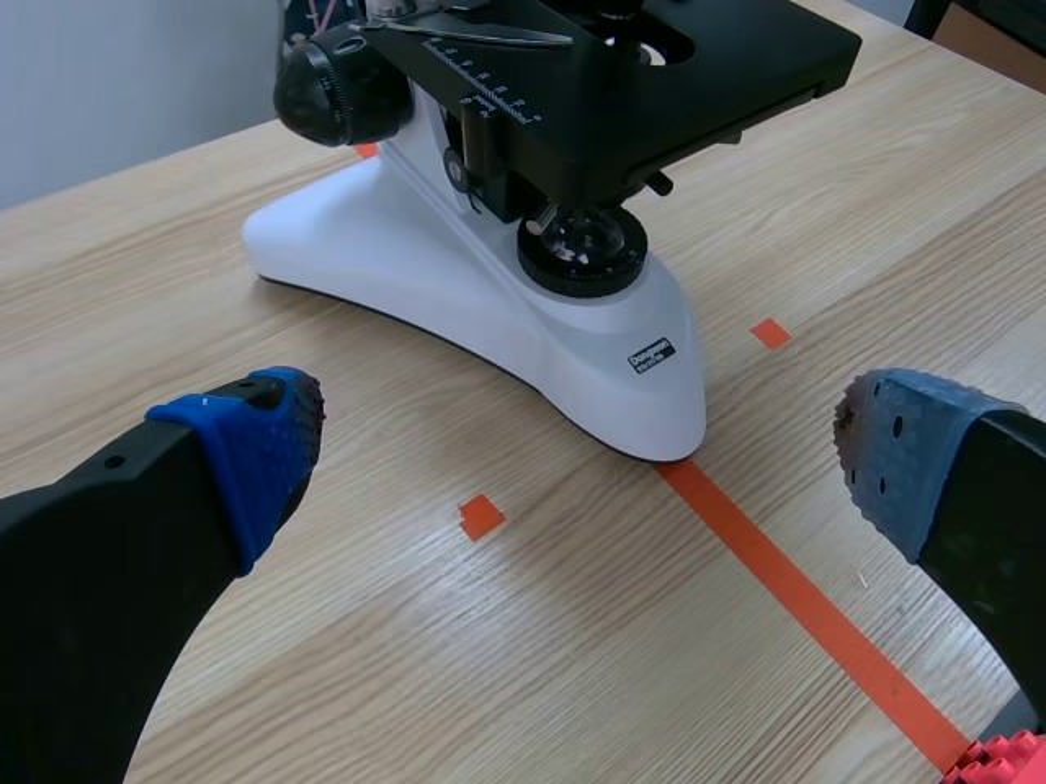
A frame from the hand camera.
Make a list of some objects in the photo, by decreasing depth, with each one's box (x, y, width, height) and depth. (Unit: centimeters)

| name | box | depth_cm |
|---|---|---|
| orange tape strip | [750, 318, 41, 32] | 40.2 |
| white microscope | [244, 0, 616, 462] | 33.4 |
| orange tape strip | [461, 495, 44, 47] | 32.5 |
| orange tape strip | [657, 461, 312, 312] | 27.0 |

